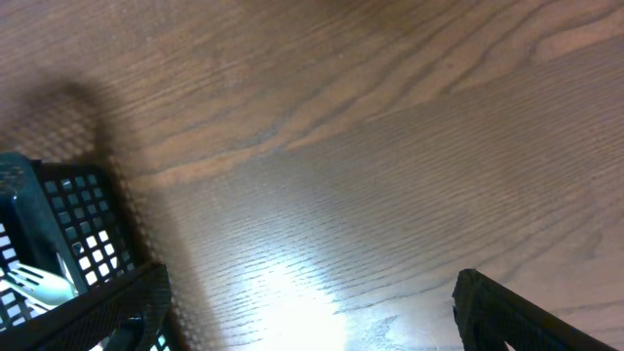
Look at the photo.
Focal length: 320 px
the fork at (49,289) lateral side:
left
the black basket at (79,225) from gripper fingertips:
224 millimeters
viewer distance to the fork at (49,289):
286 millimeters
